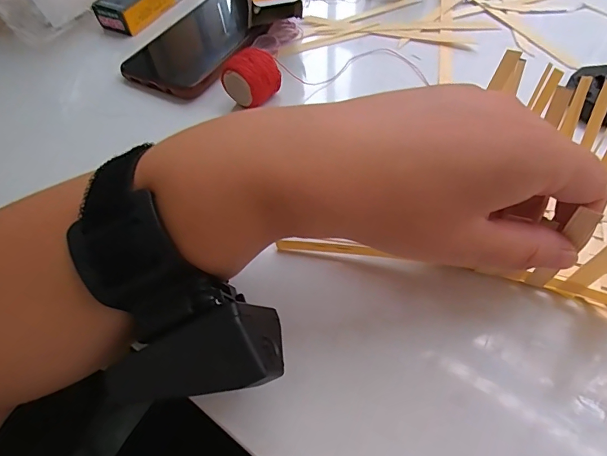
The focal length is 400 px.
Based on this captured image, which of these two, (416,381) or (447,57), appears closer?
(416,381)

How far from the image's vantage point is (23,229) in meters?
0.176

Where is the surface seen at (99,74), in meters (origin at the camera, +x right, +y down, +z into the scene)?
(-0.199, -0.149, 0.394)

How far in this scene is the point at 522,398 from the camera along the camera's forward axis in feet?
0.594

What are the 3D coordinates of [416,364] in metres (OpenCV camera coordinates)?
(0.053, 0.065, 0.192)

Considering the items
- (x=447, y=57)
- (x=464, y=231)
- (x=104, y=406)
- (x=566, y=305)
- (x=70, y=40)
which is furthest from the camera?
(x=104, y=406)

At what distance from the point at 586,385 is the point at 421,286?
0.272 feet

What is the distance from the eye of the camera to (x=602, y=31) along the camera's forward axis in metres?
0.333

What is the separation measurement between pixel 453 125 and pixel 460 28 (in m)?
0.254

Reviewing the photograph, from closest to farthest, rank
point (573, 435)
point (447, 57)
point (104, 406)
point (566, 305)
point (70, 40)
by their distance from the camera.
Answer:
point (573, 435), point (566, 305), point (447, 57), point (70, 40), point (104, 406)

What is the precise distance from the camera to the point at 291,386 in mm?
186

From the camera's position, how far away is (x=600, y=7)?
35.5cm

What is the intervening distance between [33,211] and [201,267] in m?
0.086

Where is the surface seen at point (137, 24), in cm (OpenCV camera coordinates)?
(-15.0, -18.4, 36.5)

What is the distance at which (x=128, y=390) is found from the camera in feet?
3.278

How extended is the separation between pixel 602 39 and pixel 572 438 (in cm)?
31.3

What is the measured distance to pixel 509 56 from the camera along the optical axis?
24.5 centimetres

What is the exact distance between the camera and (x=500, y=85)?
0.822ft

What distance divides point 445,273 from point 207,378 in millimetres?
134

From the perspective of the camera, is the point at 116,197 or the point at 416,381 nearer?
the point at 116,197

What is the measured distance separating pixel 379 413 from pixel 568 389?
0.282ft

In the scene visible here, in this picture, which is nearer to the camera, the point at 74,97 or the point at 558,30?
the point at 558,30

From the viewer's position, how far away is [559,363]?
19.0 cm
